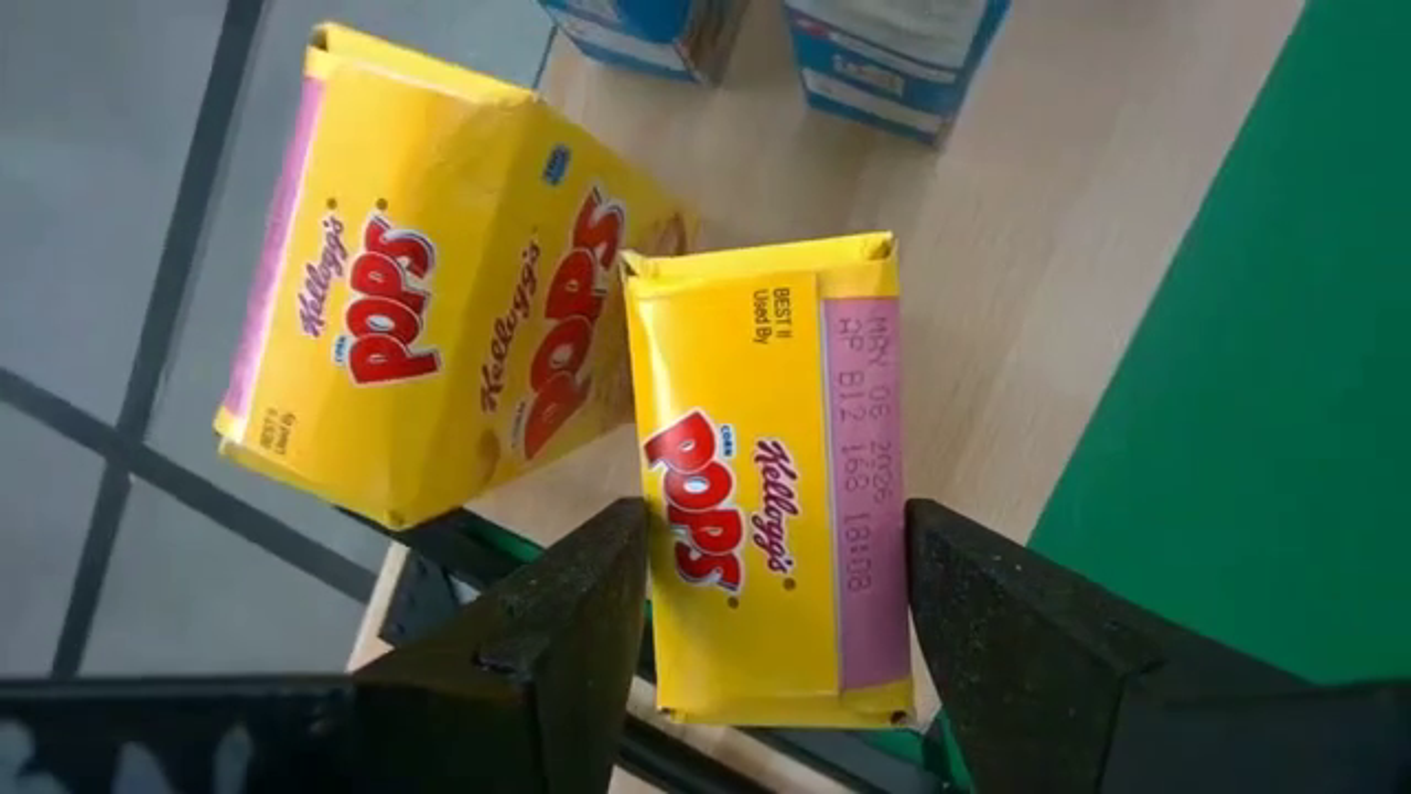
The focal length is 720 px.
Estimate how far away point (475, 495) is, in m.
0.137
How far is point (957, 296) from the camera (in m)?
0.210
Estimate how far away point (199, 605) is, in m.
1.501
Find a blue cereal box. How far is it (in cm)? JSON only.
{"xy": [889, 54], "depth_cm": 14.2}
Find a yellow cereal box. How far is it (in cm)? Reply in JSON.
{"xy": [428, 373], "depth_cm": 11.1}
